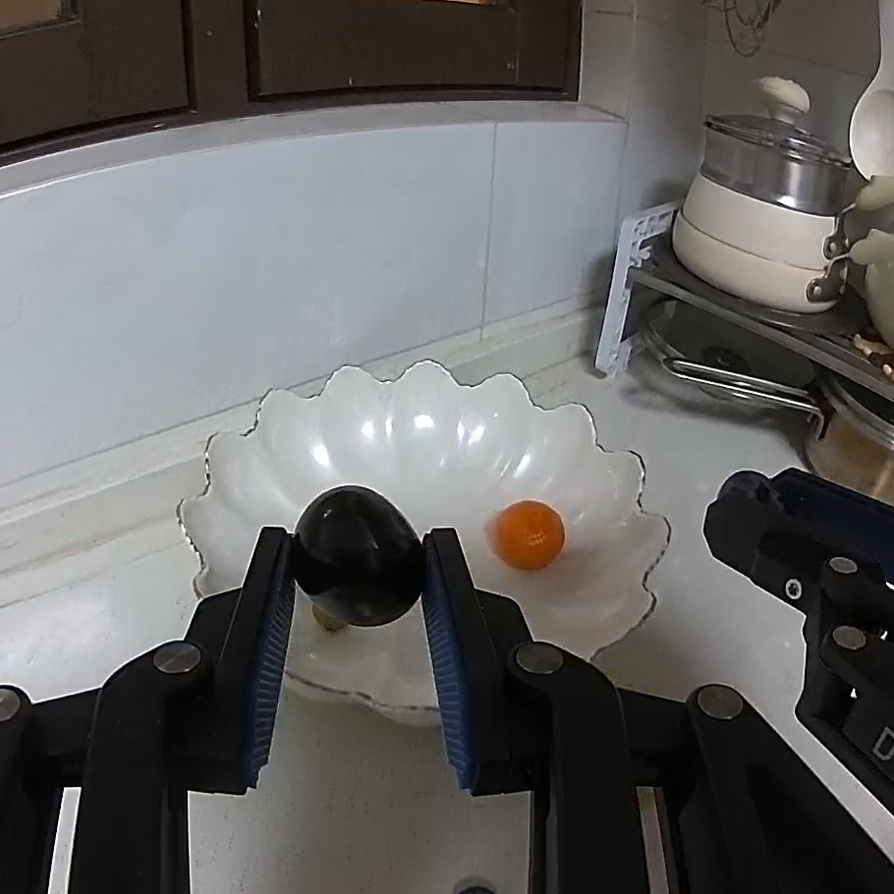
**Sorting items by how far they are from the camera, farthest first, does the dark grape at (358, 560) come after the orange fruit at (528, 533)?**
yes

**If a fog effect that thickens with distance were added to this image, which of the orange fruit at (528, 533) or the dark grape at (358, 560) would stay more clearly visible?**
the dark grape

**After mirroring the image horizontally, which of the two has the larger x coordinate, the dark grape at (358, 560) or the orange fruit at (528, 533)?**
the dark grape

